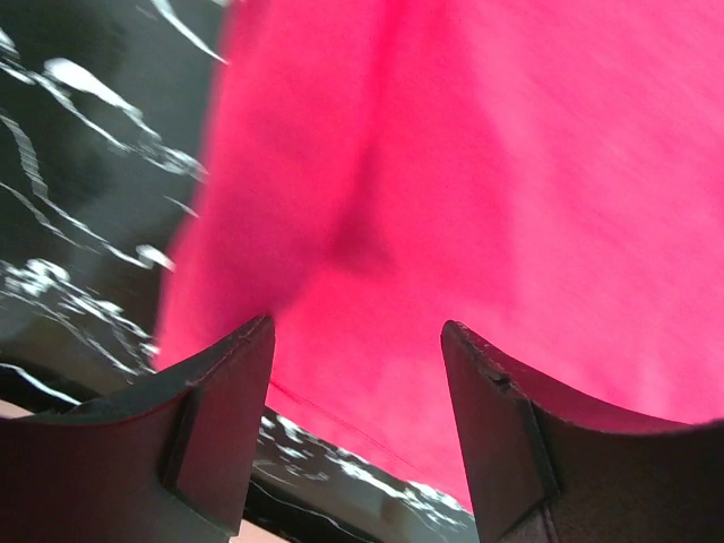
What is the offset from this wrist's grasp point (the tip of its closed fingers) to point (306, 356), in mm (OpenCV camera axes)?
(-25, 18, 53)

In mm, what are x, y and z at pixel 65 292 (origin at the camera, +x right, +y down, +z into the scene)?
(-147, 8, 215)

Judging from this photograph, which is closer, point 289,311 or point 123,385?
point 289,311

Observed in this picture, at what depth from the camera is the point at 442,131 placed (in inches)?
5.47

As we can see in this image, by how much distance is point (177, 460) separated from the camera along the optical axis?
0.074m

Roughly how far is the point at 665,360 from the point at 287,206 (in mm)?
156

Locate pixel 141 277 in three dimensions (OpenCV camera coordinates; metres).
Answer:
(-0.101, 0.001, 0.199)

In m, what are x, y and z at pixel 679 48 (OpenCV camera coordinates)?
(0.084, -0.060, 0.116)

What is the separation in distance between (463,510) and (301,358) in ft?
0.445

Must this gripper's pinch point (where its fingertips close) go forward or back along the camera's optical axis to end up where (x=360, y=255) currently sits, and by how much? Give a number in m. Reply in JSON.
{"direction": "forward", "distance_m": 0.020}

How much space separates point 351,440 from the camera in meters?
0.229

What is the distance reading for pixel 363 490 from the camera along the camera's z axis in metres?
0.256

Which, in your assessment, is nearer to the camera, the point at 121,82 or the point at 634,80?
the point at 634,80

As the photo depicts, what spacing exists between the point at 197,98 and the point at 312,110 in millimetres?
41

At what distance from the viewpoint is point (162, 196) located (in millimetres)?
174

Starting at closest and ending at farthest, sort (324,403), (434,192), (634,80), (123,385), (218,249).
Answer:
(634,80), (434,192), (218,249), (324,403), (123,385)

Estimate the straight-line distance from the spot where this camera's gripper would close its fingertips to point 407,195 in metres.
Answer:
0.050

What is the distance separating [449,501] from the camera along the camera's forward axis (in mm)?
246

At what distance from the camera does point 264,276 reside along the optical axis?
18.4 centimetres

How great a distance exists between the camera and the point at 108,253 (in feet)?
0.643

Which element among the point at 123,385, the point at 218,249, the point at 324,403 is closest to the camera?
the point at 218,249

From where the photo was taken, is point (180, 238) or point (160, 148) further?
point (180, 238)

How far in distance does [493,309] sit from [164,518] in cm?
13.2

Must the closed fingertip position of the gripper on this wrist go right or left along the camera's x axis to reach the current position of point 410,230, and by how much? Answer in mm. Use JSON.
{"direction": "right", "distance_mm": 19}

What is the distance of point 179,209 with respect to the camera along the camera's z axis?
17.6 centimetres

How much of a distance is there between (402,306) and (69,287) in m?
0.163

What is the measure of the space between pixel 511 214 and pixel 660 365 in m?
0.089
